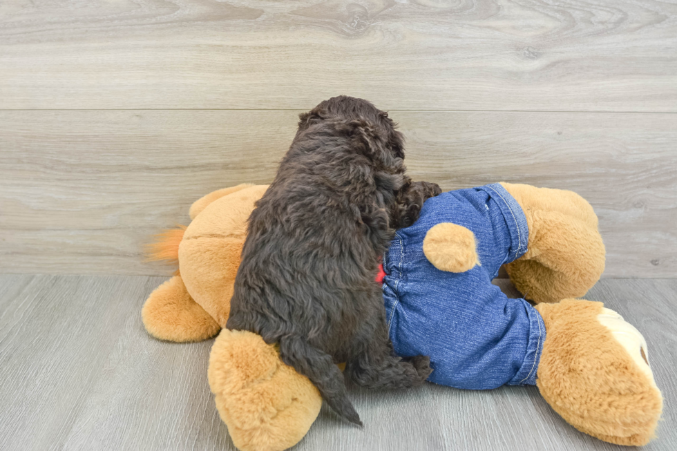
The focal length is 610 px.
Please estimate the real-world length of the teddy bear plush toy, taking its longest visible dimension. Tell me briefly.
Roughly 46.0 cm.
